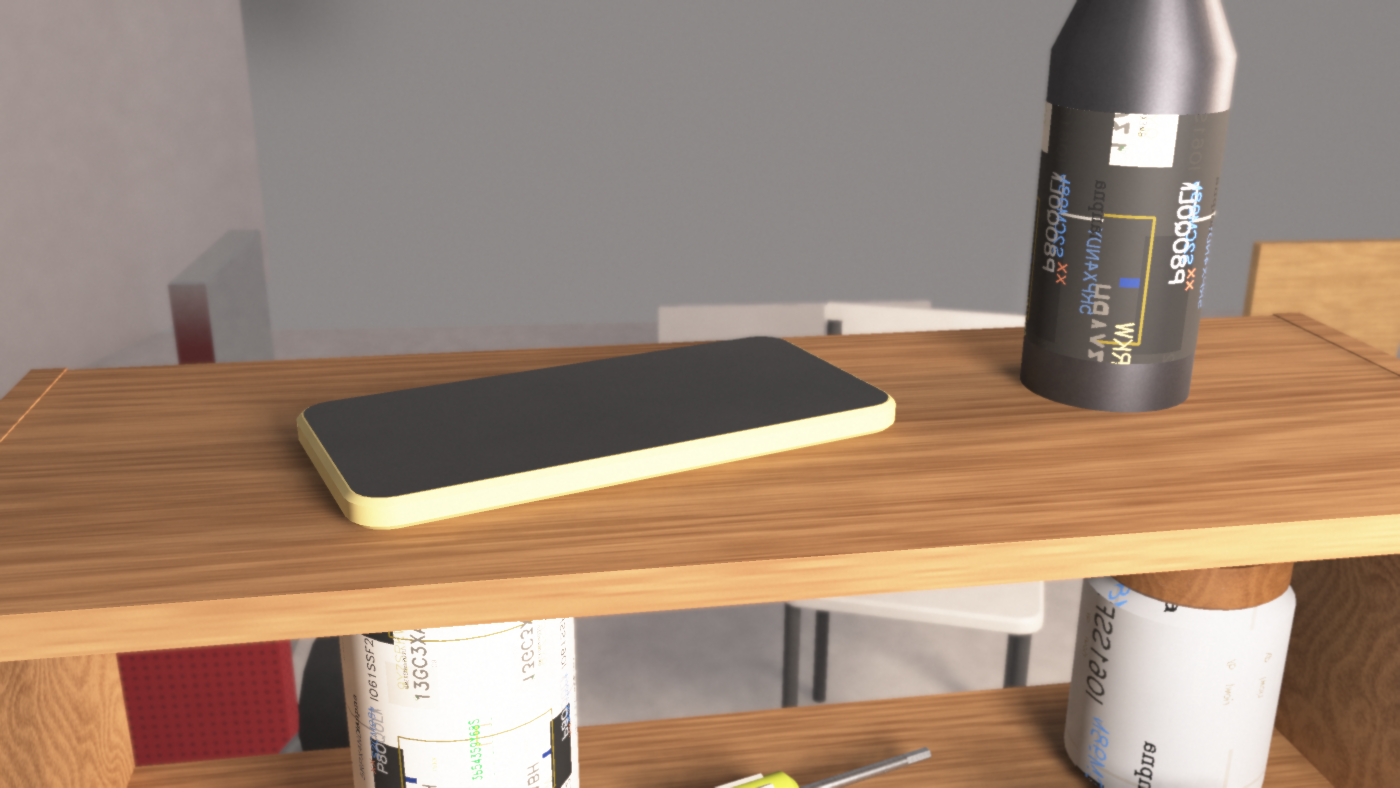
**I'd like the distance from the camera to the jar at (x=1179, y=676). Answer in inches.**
16.4 in

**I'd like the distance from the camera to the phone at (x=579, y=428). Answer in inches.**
13.5 in

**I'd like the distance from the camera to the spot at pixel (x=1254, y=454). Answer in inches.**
13.8 in

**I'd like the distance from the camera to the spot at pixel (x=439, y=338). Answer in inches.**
197.5 in

